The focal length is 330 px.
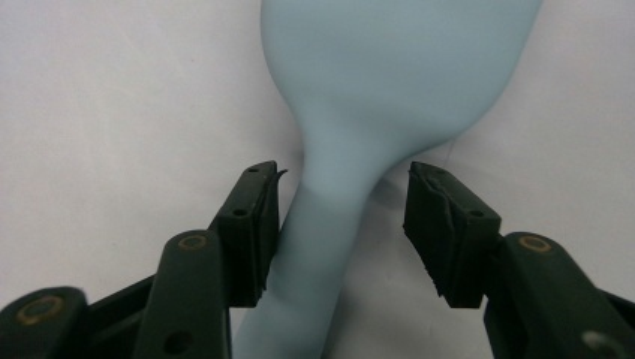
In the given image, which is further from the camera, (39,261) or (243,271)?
(39,261)

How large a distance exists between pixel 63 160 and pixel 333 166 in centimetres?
10.9

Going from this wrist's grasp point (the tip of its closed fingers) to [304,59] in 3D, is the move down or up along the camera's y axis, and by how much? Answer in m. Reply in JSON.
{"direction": "up", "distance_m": 0.038}

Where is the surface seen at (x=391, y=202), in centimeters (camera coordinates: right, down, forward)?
(2.7, 0.9, 11.8)

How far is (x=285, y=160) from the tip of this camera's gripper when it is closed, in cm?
2.6

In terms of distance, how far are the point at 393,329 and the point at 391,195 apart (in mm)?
49

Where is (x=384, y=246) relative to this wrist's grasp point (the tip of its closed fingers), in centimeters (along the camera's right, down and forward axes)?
(1.6, 1.8, 0.6)

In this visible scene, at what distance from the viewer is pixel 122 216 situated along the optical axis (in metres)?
0.12

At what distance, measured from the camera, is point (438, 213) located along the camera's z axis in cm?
8.0

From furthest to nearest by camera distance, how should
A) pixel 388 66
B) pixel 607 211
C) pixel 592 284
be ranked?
pixel 607 211, pixel 388 66, pixel 592 284

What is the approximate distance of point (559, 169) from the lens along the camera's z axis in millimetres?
116

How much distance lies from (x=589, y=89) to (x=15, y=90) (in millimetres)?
215

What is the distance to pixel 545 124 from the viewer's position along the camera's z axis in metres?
0.12

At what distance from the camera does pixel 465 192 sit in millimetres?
80

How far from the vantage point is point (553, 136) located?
4.56 inches

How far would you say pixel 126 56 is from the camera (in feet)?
0.41

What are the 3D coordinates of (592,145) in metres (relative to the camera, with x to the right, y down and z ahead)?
(0.098, -0.012, 0.115)

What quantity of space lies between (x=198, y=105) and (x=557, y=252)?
117 mm

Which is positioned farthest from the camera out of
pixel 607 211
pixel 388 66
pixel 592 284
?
pixel 607 211

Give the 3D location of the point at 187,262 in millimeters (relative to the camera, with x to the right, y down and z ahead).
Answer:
(-25, 16, 63)

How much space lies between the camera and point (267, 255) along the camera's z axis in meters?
0.08

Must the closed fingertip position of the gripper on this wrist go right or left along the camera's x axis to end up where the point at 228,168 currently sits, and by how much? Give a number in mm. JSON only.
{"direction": "left", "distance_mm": 42}

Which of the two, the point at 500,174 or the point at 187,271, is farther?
the point at 500,174

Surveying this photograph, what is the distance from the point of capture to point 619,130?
0.376 ft

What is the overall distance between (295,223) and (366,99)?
0.04 meters

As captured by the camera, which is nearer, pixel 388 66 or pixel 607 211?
pixel 388 66

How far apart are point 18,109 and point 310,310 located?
13.6cm
